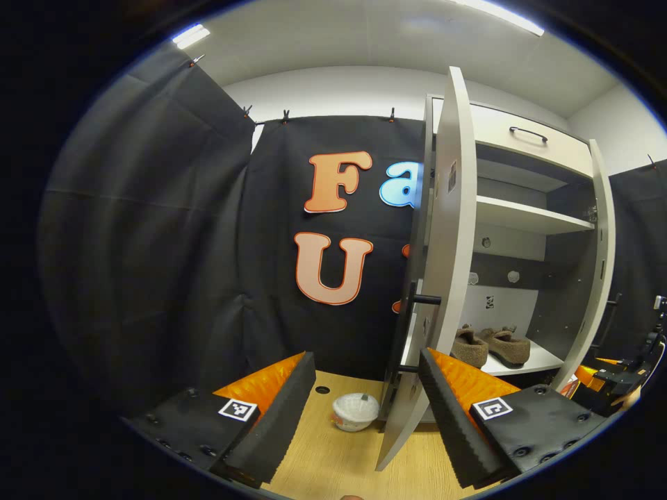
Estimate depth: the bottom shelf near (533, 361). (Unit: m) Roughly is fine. Roughly 0.35 meters
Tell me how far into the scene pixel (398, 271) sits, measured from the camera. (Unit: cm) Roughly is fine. Roughly 79 centimeters
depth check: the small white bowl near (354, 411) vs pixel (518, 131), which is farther The small white bowl near (354, 411)
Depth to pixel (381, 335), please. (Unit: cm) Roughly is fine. Roughly 82 centimeters
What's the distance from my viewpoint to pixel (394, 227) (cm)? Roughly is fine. Roughly 80 centimeters
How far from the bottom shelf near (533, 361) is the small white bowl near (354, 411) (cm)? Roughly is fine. Roughly 58 centimeters
